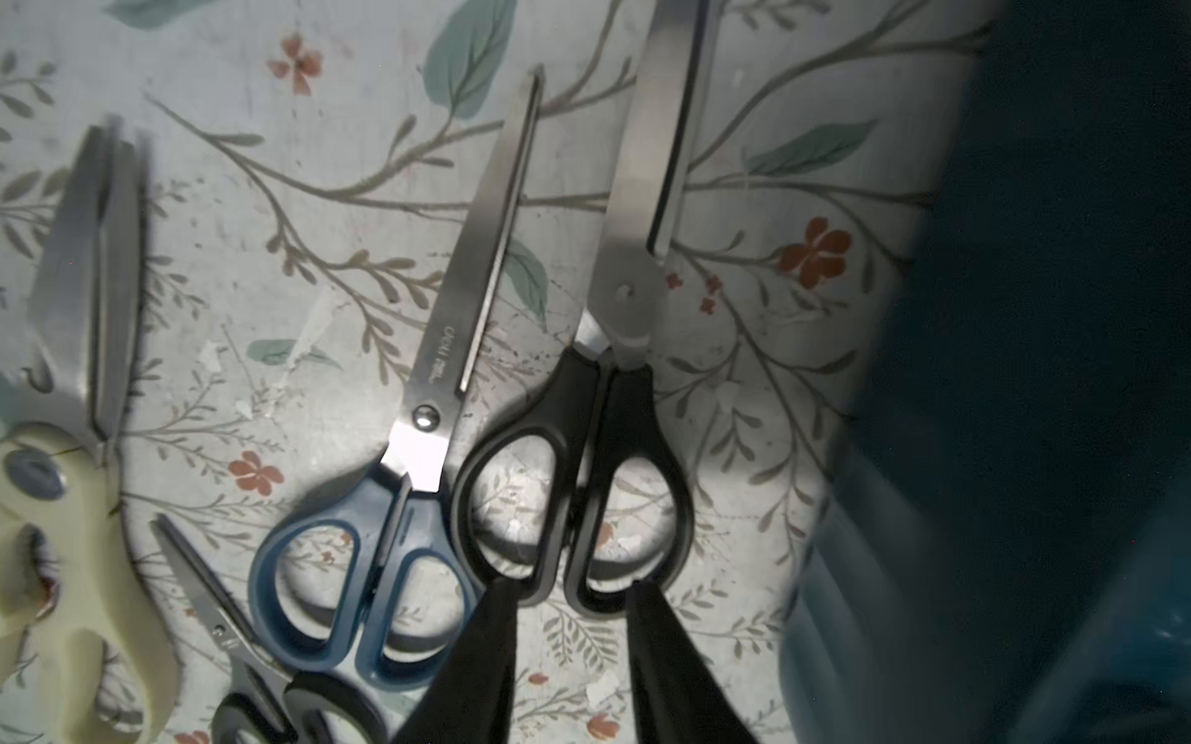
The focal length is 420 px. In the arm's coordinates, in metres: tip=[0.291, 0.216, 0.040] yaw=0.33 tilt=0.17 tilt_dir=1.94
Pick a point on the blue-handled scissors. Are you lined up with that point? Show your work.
Blue-handled scissors: pixel (391, 509)
Where the gripper would land: (580, 532)
Error right in the picture ~ -0.053 m
Error up in the picture ~ 0.005 m
Picture right, in the arm's axes = (cos(yaw), sin(yaw)) = (cos(0.33), sin(0.33)) = (0.946, 0.324)
Picture up, in the arm's axes = (-sin(yaw), cos(yaw)) = (-0.324, 0.946)
Move = error right * picture right + error up * picture up = -0.053 * (0.946, 0.324) + 0.005 * (-0.324, 0.946) = (-0.052, -0.012) m
Goal = tip + move = (0.291, 0.216) + (-0.052, -0.012) = (0.239, 0.204) m
Distance to move = sqrt((-0.052)**2 + (-0.012)**2) = 0.053 m
Lined up (within 0.02 m)? 0.053 >= 0.02, so no
